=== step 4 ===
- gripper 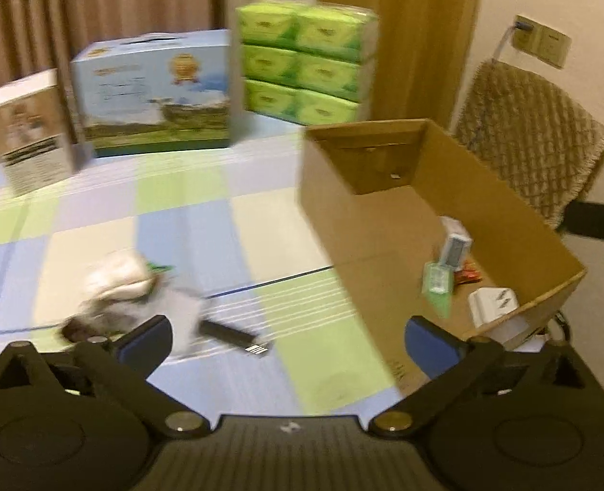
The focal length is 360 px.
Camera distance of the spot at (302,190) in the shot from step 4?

52.0 centimetres from the camera.

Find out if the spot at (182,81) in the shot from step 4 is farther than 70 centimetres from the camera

No.

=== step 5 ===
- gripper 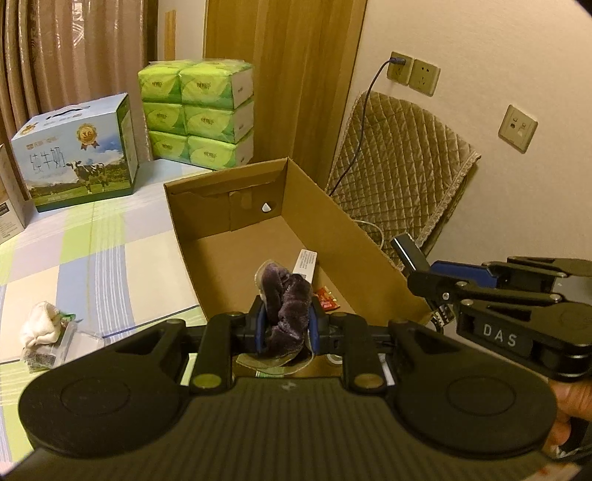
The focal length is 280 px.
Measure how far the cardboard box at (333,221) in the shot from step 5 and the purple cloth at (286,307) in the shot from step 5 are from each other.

I get 27.8 centimetres.

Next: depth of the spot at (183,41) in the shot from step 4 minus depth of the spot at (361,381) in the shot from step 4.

The gap is 16.5 centimetres.

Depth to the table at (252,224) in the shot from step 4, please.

About 51.3 centimetres.

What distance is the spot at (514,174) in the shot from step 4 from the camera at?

78.6 centimetres.

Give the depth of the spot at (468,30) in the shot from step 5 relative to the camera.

Maybe 43.6 centimetres.

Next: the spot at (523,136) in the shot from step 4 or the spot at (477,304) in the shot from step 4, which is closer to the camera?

The spot at (477,304) in the shot from step 4 is closer.

